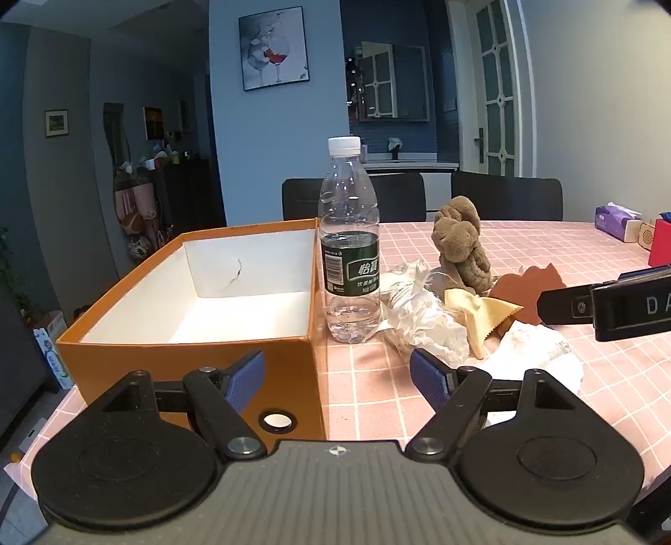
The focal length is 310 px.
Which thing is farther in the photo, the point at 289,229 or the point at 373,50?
the point at 373,50

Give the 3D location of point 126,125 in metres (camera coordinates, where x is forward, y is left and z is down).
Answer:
(2.228, 2.104, -1.500)

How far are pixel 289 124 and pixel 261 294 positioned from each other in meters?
1.737

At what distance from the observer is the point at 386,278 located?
0.488m

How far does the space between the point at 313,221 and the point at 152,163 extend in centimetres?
295.3

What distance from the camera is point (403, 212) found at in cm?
87.2

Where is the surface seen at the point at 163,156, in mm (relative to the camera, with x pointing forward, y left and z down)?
(2689, 1854, -1275)

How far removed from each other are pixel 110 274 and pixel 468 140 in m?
3.025

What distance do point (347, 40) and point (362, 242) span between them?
2.595 m

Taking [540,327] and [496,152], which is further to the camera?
[496,152]

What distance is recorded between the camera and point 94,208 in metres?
1.925

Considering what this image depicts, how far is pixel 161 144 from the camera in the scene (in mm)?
2922

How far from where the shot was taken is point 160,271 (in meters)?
0.362

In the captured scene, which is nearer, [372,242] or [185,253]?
[372,242]

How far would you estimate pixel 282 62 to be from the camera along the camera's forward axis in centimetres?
165.6

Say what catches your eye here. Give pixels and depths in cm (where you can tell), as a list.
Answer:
- purple tissue pack [617,220]
- brown sponge [524,289]: 33.6 cm
- brown plush toy [461,247]: 31.7 cm
- open orange box [188,360]: 17.1 cm
- water bottle [347,247]
- red box [660,243]

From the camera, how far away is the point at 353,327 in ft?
1.152

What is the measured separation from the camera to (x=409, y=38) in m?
2.037
